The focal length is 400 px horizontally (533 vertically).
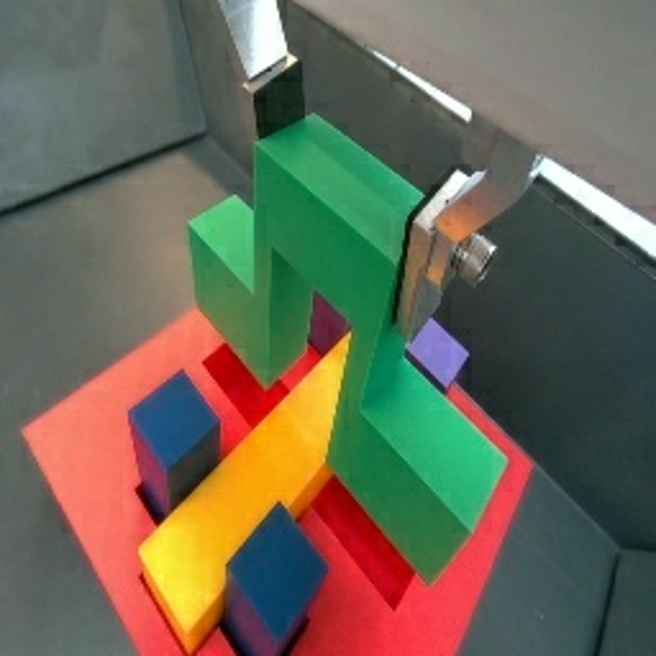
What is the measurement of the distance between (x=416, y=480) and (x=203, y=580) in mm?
104

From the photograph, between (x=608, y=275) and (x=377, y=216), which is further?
(x=608, y=275)

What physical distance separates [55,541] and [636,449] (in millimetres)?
412

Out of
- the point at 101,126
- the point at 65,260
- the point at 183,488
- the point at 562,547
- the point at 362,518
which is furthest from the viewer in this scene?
the point at 101,126

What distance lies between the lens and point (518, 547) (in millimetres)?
307

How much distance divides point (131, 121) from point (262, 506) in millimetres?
388

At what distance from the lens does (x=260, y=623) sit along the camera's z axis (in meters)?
0.153

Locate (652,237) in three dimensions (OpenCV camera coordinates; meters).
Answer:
(0.270, -0.055, 0.323)

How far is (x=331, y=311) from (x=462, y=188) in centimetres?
17.4

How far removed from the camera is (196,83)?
49.4 cm

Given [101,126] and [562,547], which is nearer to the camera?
[562,547]

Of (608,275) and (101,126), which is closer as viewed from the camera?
(608,275)

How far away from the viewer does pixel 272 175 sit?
134 millimetres

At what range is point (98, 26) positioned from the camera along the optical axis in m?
0.426

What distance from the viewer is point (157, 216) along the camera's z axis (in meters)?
0.412

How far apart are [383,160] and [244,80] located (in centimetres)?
27.3

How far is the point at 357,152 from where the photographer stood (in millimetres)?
140

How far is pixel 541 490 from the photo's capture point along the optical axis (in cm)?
33.8

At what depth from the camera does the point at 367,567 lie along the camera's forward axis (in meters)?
0.259

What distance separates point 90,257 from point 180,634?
281 mm

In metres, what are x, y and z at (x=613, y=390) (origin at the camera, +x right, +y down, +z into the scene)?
(0.225, 0.037, 0.304)

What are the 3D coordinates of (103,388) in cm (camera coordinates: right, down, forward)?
(-13.4, 2.8, 24.5)

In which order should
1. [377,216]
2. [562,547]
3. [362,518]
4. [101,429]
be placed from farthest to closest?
[562,547], [362,518], [101,429], [377,216]
